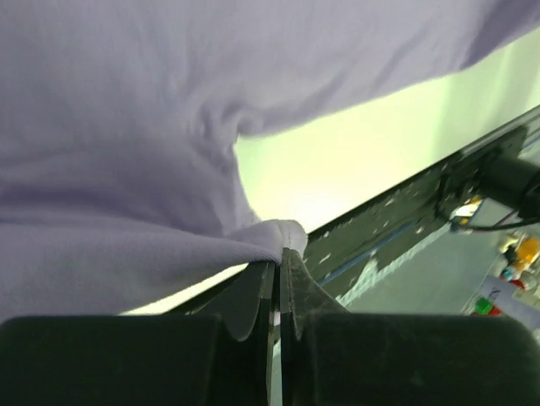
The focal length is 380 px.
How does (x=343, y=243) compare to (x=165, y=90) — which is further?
(x=343, y=243)

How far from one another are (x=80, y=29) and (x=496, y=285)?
0.926 meters

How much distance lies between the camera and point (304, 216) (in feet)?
1.011

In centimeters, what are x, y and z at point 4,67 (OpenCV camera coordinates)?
(-9.9, -5.0, 14.2)

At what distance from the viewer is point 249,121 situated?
0.224 meters

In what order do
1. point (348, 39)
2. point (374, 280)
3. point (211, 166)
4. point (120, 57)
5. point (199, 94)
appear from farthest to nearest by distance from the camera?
point (374, 280) > point (348, 39) > point (211, 166) > point (199, 94) > point (120, 57)

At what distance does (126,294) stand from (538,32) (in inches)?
19.52

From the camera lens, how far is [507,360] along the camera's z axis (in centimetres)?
3.1

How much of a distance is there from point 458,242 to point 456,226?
0.061m

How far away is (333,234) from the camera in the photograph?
346 millimetres

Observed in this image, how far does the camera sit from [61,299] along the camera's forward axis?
0.623 ft

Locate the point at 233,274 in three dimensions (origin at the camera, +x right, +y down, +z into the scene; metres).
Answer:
(-0.028, 0.055, 0.288)

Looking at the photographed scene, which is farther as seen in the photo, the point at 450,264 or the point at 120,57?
the point at 450,264

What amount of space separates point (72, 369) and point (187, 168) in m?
0.182

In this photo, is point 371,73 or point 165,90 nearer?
point 165,90

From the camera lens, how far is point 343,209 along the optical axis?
33.9 centimetres

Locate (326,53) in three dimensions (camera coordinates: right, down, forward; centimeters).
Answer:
(3.6, -9.4, 23.5)

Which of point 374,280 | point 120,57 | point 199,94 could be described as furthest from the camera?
point 374,280

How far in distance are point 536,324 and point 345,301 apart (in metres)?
0.589

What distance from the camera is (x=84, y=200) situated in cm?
18.5

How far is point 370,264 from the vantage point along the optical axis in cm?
41.7

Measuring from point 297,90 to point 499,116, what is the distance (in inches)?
13.65

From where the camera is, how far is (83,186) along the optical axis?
180 mm
